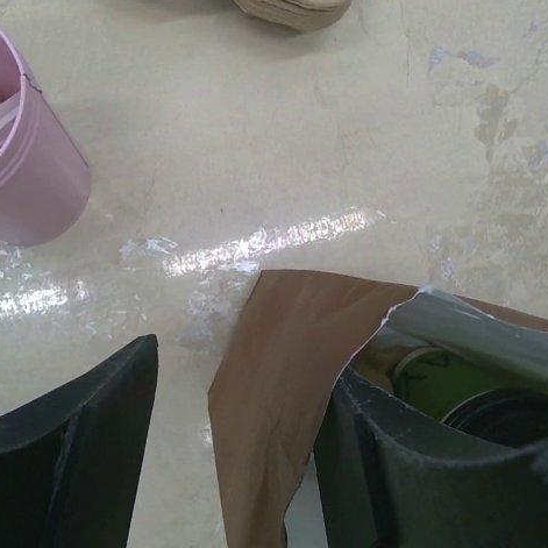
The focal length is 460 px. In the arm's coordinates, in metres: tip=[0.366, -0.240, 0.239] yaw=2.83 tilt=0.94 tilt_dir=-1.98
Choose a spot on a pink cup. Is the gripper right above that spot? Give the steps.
Pink cup: pixel (23, 199)
Going straight down, the gripper lands at: (203, 328)
Offset right in the picture ≈ -0.106 m
Offset up in the picture ≈ 0.075 m
Picture right, in the arm's axes = (cos(yaw), sin(yaw)) = (cos(2.83), sin(2.83)) = (-0.952, 0.307)
Picture up, in the arm's axes = (-sin(yaw), cos(yaw)) = (-0.307, -0.952)
Move = offset right × picture right + offset up × picture up = -0.106 × (-0.952, 0.307) + 0.075 × (-0.307, -0.952) = (0.078, -0.104) m
Target = tip + move = (0.366, -0.240) + (0.078, -0.104) = (0.444, -0.344) m
Length of the move = √(0.078² + (-0.104)²) = 0.130 m
Lined up (within 0.02 m)? 0.130 ≥ 0.02, so no
